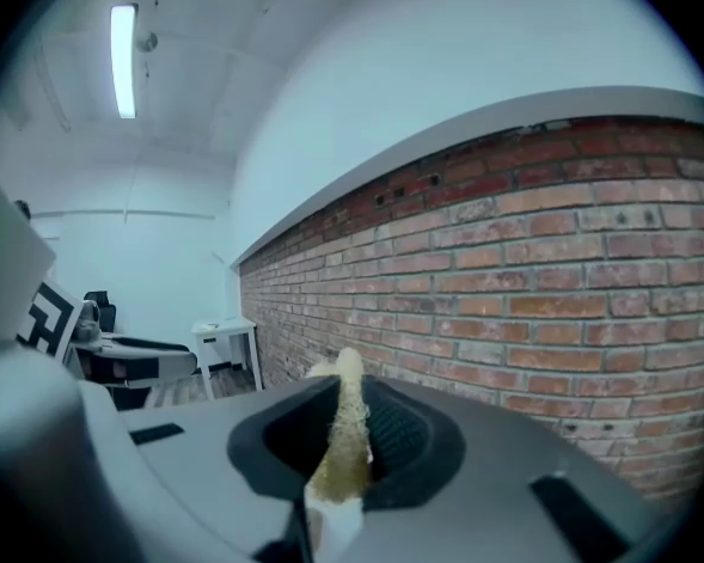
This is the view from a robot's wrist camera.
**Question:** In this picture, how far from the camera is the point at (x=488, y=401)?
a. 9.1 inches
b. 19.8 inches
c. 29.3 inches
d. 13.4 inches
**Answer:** d

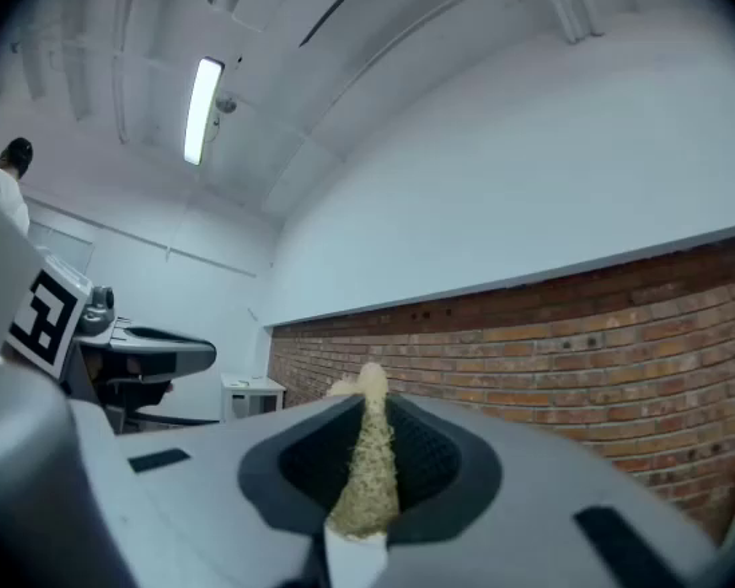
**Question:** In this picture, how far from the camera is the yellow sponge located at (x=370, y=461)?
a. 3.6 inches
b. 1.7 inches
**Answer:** a

